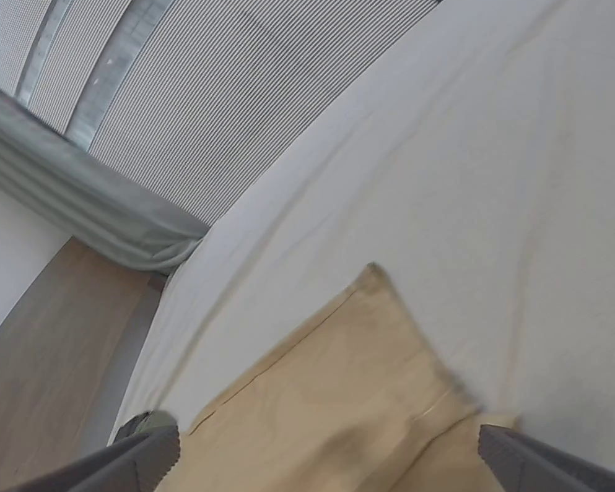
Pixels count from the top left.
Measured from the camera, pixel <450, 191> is 290 millimeters away.
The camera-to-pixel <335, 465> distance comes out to 147 millimeters.
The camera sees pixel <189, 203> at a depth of 1301 millimeters.
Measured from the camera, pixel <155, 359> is 813 millimeters away.
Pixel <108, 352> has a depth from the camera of 1007 millimeters.
